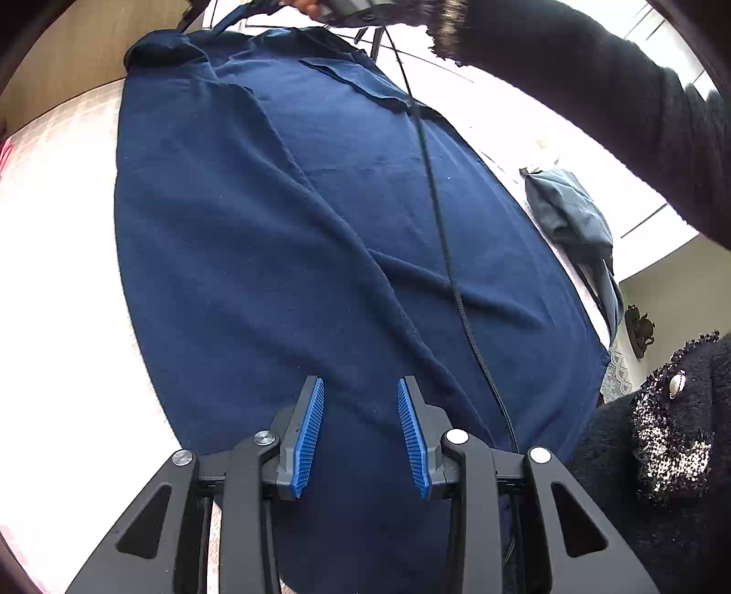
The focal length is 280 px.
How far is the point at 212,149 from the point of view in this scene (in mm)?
157

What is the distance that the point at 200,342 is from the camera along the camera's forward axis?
115 mm

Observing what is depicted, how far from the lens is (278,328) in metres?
0.132

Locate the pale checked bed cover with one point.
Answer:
(55, 283)

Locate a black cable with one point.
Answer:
[438, 219]

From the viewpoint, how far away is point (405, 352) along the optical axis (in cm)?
14.8

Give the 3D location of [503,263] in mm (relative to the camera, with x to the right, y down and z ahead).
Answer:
(121, -41, 216)

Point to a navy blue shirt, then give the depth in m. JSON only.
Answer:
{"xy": [319, 219], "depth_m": 0.157}

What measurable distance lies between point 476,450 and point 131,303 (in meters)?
0.161

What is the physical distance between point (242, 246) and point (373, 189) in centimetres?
10.7

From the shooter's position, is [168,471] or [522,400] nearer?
[168,471]

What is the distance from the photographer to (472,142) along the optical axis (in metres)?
0.331

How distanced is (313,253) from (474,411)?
12.7 cm

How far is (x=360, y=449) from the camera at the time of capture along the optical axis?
0.399 ft

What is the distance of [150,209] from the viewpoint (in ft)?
0.416

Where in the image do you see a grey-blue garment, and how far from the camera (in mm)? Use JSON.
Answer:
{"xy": [570, 214], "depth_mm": 272}

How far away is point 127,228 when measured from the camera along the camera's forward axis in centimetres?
11.8

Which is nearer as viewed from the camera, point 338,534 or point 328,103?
point 338,534

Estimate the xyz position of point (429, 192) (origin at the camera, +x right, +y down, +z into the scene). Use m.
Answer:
(0.057, -0.101, 0.219)

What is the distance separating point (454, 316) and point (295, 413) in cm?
12.1

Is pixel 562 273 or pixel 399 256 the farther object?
pixel 562 273
